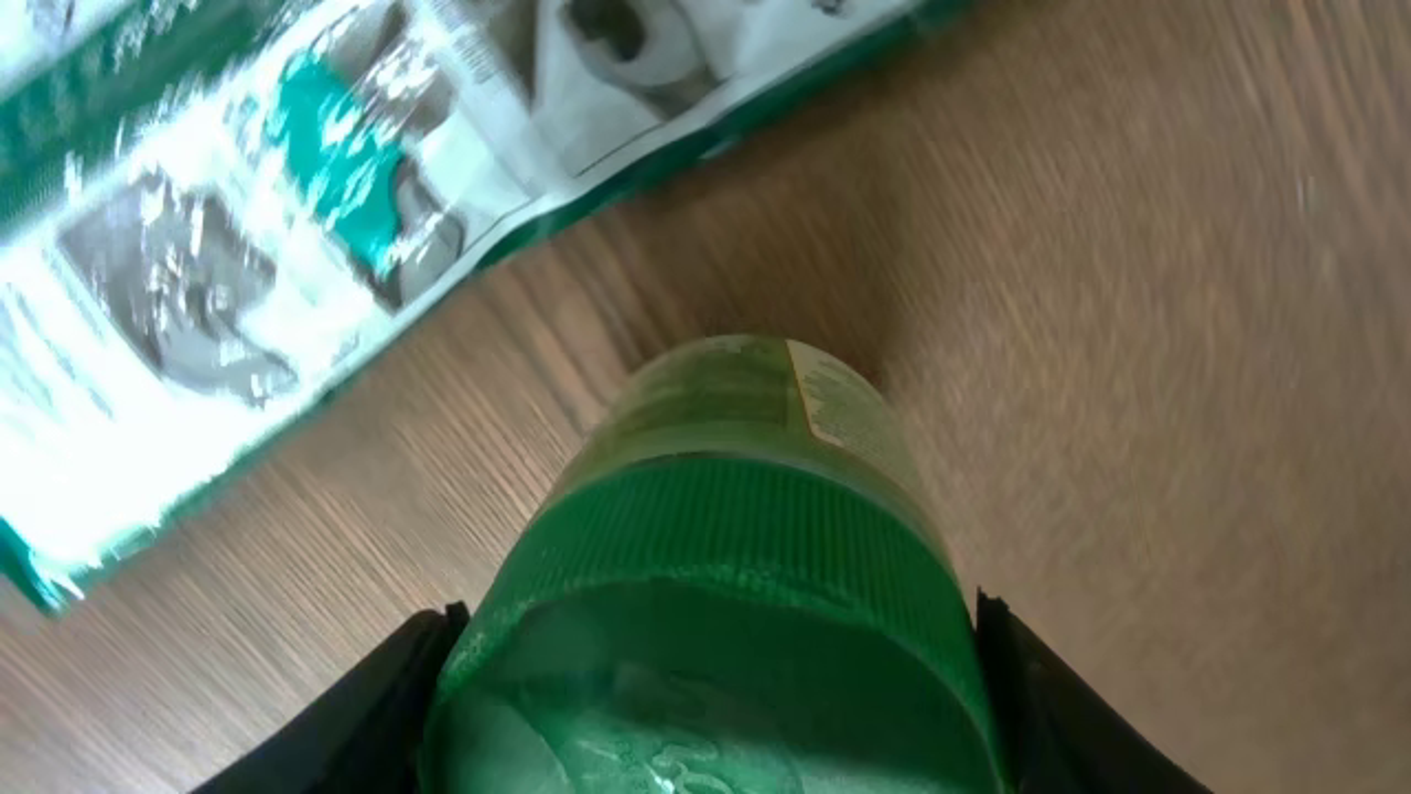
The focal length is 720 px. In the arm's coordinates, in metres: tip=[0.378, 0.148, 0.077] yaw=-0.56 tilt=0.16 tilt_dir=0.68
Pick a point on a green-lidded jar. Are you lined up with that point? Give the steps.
Green-lidded jar: pixel (717, 647)
Spot straight below the gripper: (697, 657)
Error right in the image ≈ 0.001 m
Error up in the image ≈ 0.016 m
Image right, in the arm's axes = (cos(yaw), sin(yaw)) = (cos(-0.56), sin(-0.56)) = (0.847, -0.531)
Image up, in the arm's axes = (-sin(yaw), cos(yaw)) = (0.531, 0.847)
Move = error right × image right + error up × image up = 0.001 × (0.847, -0.531) + 0.016 × (0.531, 0.847) = (0.009, 0.013) m
Target = tip + move = (0.378, 0.148) + (0.009, 0.013) = (0.387, 0.161) m
Distance to move = √(0.009² + 0.013²) = 0.016 m
Lined up (within 0.02 m)? 0.016 < 0.02, so yes
